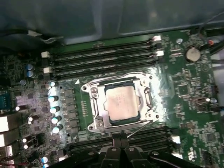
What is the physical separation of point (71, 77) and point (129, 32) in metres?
0.099

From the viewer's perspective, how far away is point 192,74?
0.202 meters

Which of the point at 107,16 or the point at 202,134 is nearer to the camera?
the point at 107,16

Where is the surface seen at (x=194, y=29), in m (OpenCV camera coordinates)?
(0.123, -0.082, 0.203)

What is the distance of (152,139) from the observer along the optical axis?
0.192 metres

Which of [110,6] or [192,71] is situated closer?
[110,6]

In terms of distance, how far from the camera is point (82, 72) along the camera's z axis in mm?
190

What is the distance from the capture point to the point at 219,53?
0.222 m

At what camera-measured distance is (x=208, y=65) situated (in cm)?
20.4

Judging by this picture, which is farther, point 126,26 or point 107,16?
point 126,26

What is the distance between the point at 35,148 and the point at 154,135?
16.3 cm

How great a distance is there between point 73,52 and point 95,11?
0.244 feet

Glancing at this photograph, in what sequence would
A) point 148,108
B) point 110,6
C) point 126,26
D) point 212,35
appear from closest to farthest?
point 110,6 < point 126,26 < point 148,108 < point 212,35

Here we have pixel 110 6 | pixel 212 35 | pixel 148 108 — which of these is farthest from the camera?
pixel 212 35

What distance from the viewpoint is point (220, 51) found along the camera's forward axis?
0.731ft

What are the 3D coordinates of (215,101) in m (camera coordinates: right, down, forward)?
(0.152, 0.024, 0.200)

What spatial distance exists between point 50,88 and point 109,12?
0.408 ft

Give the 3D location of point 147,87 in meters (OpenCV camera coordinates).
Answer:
(0.050, 0.003, 0.192)

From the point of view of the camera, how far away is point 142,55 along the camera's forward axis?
0.197 metres

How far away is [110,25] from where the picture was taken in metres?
0.161

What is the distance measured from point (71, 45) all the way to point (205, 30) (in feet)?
0.653

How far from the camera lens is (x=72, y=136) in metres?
0.189

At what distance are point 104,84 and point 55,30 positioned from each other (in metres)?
0.088
